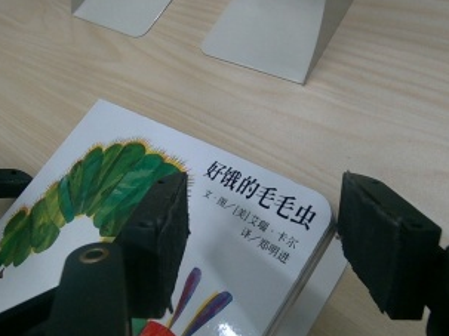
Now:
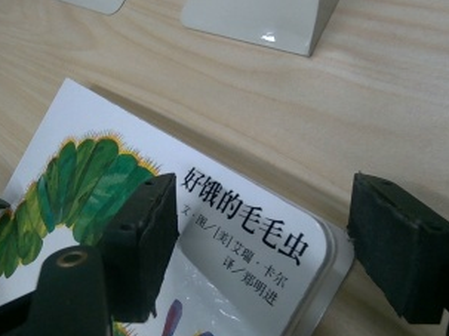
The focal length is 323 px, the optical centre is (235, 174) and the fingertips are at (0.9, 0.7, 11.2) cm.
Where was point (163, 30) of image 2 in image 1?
[186, 54]
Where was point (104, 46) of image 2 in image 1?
[129, 61]
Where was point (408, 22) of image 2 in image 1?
[369, 70]
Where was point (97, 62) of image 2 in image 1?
[122, 72]
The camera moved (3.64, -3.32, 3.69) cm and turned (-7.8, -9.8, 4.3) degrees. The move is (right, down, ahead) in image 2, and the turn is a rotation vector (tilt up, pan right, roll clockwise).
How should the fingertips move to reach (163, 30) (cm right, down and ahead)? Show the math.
Match in image 1: (186, 54)
Lens distortion: small
With the camera's turn undone = (186, 54) rotated by (7.8, 9.8, -4.3) degrees = (229, 5)
Shift in x = 229 - 163 = 66 px
Pixels from centre = 229 - 235 = -6 px
Depth = (focal length × move right - pixels from centre × move ahead) / shift = (323 × 3.64 - (-6) × 3.69) / 66 = (1175.72 - (-22.14)) / 66 = 1197.86 / 66 = 18.1 cm
Right of the camera = (x - centre x) × depth / focal length = (163 - 235) × 18.1 / 323 = -4.0 cm
Down from the camera = (y - centre y) × depth / focal length = (30 - 174) × 18.1 / 323 = -8.1 cm
From the fingertips = (right, down, depth) - fingertips = (-4.0, -8.1, 18.1) - (0.9, 0.7, 11.2) = (-4.9, -8.8, 6.9) cm
Would closing now pinch that exact spot? no
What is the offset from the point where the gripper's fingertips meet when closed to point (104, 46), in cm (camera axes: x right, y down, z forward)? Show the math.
Match in image 1: (129, 61)
Lens distortion: small
With the camera's turn undone = (129, 61) rotated by (7.8, 9.8, -4.3) degrees = (174, 22)
Shift in x = 174 - 104 = 70 px
Pixels from centre = 174 - 235 = -61 px
Depth = (focal length × move right - pixels from centre × move ahead) / shift = (323 × 3.64 - (-61) × 3.69) / 70 = (1175.72 - (-225.09)) / 70 = 1400.81 / 70 = 20.0 cm
Right of the camera = (x - centre x) × depth / focal length = (104 - 235) × 20.0 / 323 = -8.1 cm
Down from the camera = (y - centre y) × depth / focal length = (46 - 174) × 20.0 / 323 = -7.9 cm
From the fingertips = (right, down, depth) - fingertips = (-8.1, -7.9, 20.0) - (0.9, 0.7, 11.2) = (-9.0, -8.6, 8.8) cm
Would closing now pinch that exact spot? no
